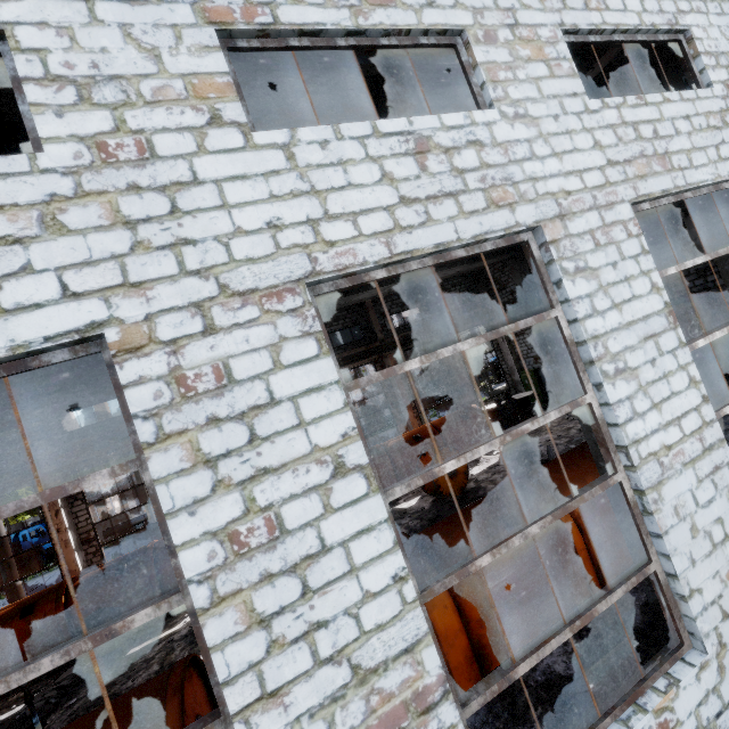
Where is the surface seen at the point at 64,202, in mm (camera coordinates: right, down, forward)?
(-2305, -1246, 2799)

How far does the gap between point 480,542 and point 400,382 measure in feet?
51.6

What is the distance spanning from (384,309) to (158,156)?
21.0m

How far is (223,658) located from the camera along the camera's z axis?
266cm

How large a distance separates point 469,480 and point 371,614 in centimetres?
1364

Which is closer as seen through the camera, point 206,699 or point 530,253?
point 530,253

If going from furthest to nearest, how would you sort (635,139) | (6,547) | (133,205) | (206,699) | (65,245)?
(6,547)
(206,699)
(635,139)
(133,205)
(65,245)

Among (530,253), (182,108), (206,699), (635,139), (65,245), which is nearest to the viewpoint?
(65,245)

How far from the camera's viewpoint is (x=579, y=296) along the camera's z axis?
14.0 ft

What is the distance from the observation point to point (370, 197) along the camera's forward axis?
362 cm

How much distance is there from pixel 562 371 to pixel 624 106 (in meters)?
3.76

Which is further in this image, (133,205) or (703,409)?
(703,409)

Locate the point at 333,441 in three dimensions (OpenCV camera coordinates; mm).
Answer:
(-270, 662, 3141)

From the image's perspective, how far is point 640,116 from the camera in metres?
5.12

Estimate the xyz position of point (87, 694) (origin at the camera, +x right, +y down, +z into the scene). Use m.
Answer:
(-7.64, 9.08, 10.04)

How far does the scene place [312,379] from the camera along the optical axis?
10.4ft

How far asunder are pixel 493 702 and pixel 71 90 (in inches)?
369

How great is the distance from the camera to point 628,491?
13.9ft

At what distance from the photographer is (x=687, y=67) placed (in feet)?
19.5

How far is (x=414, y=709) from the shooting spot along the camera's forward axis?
9.87 feet

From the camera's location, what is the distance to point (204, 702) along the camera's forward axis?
6.32 m

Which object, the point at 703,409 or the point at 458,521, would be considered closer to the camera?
the point at 703,409

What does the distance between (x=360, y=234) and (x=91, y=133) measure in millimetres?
2313
